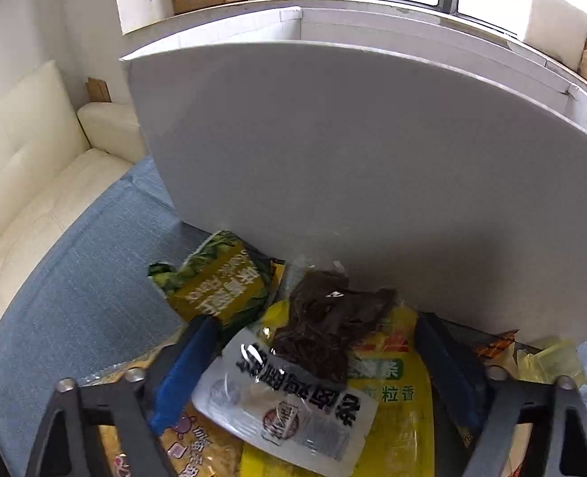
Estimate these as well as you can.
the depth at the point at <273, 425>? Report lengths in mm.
87 millimeters

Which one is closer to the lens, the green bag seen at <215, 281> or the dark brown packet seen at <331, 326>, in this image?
The dark brown packet

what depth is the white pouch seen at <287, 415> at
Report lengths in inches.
3.6 inches

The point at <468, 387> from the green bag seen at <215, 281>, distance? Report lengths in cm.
11.0 centimeters

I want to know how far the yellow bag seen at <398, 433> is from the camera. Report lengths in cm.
8.4 centimeters

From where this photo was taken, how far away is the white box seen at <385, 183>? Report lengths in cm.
8.6 centimeters

